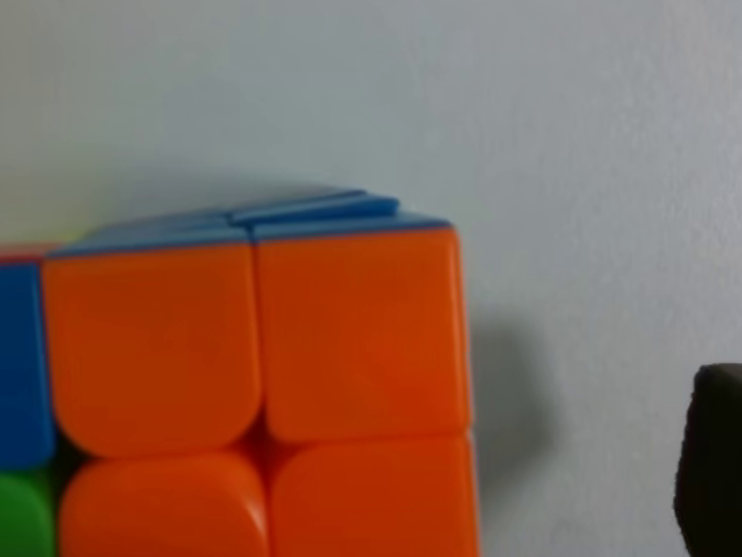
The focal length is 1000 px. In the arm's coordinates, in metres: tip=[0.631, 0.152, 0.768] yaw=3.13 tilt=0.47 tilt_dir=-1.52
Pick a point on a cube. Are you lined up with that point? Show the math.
Cube: at (256, 386)
Going straight down, the gripper lands at: (275, 455)
Gap right in the picture ~ -0.001 m
Gap up in the picture ~ 0.011 m
Picture right, in the arm's axes = (cos(yaw), sin(yaw)) = (cos(3.13), sin(3.13)) = (-1.000, 0.012)
Picture up, in the arm's axes = (-sin(yaw), cos(yaw)) = (-0.012, -1.000)
Move = gap right * picture right + gap up * picture up = -0.001 * (-1.000, 0.012) + 0.011 * (-0.012, -1.000) = (0.001, -0.011) m
Target = tip + move = (0.631, 0.152) + (0.001, -0.011) = (0.632, 0.141) m
Length of the move = sqrt(0.001**2 + (-0.011)**2) = 0.011 m
Lined up (within 0.02 m)? 0.011 < 0.02, so yes
